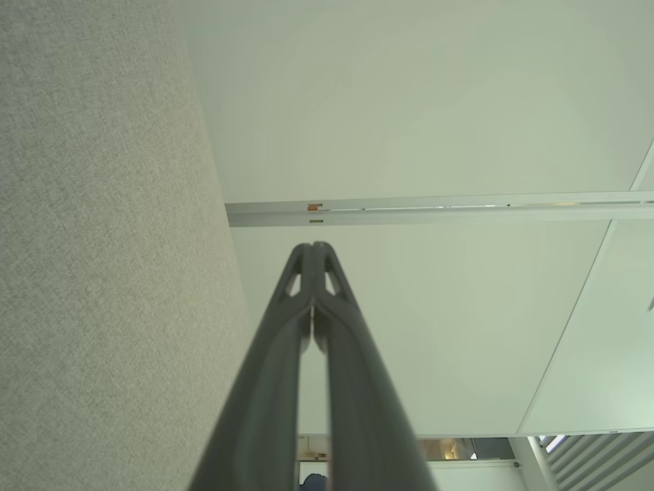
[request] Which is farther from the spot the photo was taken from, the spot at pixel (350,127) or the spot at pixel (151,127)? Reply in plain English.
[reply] Of the spot at pixel (350,127) and the spot at pixel (151,127), the more remote from the camera is the spot at pixel (350,127).
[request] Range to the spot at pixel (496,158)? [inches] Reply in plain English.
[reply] The spot at pixel (496,158) has a depth from the camera of 29.3 inches.
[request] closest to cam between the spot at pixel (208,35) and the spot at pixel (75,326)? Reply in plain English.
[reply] The nearer to the camera, of the spot at pixel (208,35) and the spot at pixel (75,326), is the spot at pixel (75,326).
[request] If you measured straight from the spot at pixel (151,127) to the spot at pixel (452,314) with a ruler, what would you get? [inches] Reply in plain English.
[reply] distance from the spot at pixel (151,127) to the spot at pixel (452,314) is roughly 36.6 inches
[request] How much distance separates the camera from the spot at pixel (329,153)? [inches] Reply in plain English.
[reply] The spot at pixel (329,153) sits 29.1 inches from the camera.
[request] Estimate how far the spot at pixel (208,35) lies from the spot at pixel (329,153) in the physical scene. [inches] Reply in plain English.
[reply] The real-world distance between the spot at pixel (329,153) and the spot at pixel (208,35) is approximately 13.2 inches.
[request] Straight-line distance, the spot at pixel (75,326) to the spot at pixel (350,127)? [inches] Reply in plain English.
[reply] Between the spot at pixel (75,326) and the spot at pixel (350,127), the distance is 25.0 inches.
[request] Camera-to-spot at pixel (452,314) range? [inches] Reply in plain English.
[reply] The spot at pixel (452,314) sits 38.8 inches from the camera.
